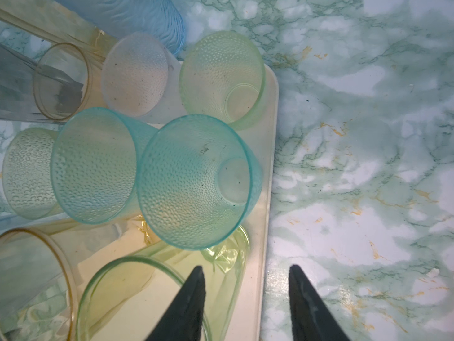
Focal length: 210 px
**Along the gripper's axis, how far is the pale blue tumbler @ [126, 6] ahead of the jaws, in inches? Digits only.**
6.1

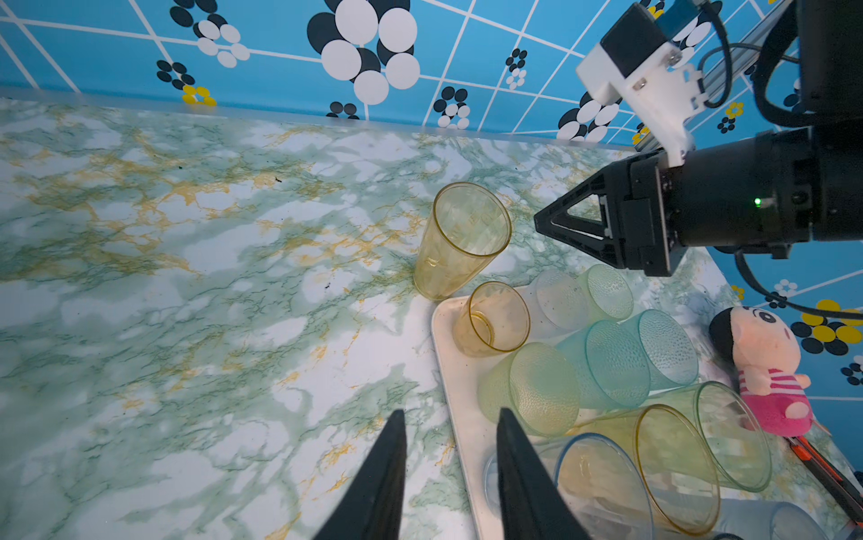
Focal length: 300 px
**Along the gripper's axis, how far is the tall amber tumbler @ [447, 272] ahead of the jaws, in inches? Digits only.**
8.1

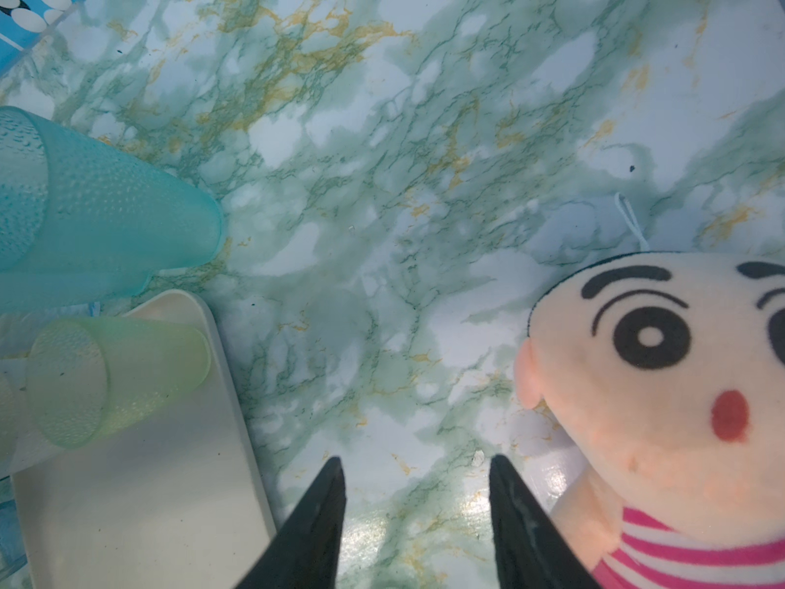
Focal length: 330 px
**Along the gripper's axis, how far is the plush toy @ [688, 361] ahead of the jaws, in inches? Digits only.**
1.0

